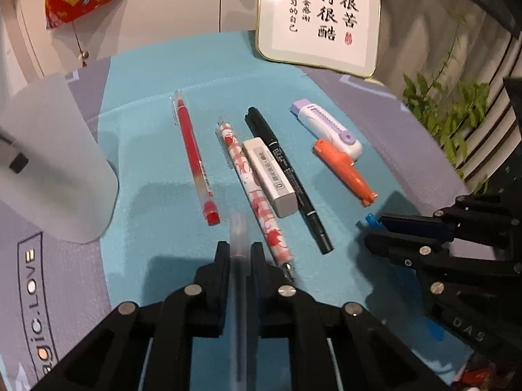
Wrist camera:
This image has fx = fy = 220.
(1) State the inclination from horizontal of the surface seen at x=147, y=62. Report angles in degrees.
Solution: 0°
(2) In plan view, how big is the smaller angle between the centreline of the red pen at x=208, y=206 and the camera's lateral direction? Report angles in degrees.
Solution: 67°
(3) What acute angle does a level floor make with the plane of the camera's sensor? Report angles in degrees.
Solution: 31°
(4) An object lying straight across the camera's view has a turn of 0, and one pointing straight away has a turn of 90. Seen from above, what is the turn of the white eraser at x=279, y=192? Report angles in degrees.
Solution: 63°
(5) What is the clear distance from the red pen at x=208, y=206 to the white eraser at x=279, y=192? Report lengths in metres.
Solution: 0.03 m
